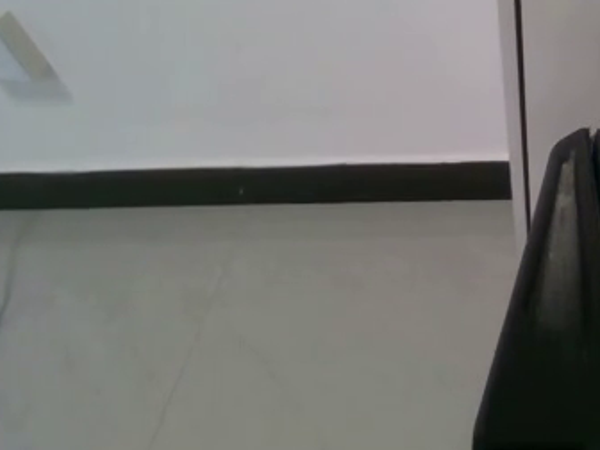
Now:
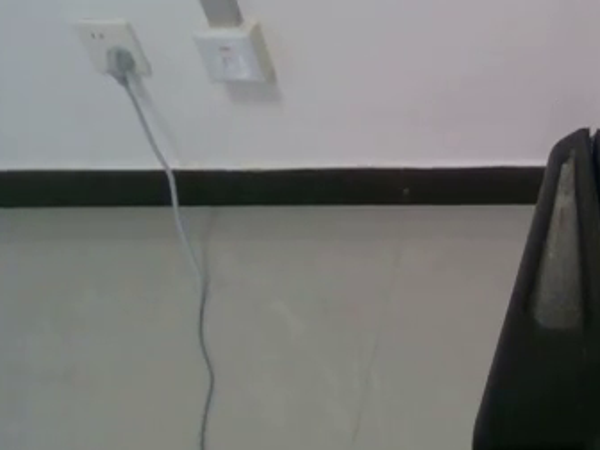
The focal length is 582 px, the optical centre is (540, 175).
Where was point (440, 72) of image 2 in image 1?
[236, 64]
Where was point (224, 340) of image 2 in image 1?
[13, 365]
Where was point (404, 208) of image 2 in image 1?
[238, 210]
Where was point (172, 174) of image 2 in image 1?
out of view
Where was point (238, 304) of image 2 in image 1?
[37, 323]
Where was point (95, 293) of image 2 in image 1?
out of view
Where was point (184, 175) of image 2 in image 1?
out of view
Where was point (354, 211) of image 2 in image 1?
[183, 214]
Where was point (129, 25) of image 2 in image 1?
out of view
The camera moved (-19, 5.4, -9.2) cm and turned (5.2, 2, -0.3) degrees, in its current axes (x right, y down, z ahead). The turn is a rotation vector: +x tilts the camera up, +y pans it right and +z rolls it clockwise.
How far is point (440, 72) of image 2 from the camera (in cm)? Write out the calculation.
Match in image 1: (236, 64)
Lens distortion: small
Corrected for the turn = (236, 64) rotated by (-5.2, -2, 0.3) degrees = (214, 115)
Shift in x = 214 − 440 = -226 px
Pixels from centre = 214 − 540 = -326 px
Depth = (focal length × move right − pixels from centre × move ahead) / shift = (582 × (-19) − (-326) × (-9.2)) / (-226) = (-11058 − 2999.2) / (-226) = -14057.2 / (-226) = 62.2 cm
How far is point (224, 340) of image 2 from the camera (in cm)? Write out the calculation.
Match in image 1: (13, 365)
Lens distortion: too large to triangulate
Depth by eye ≈ 60.2 cm
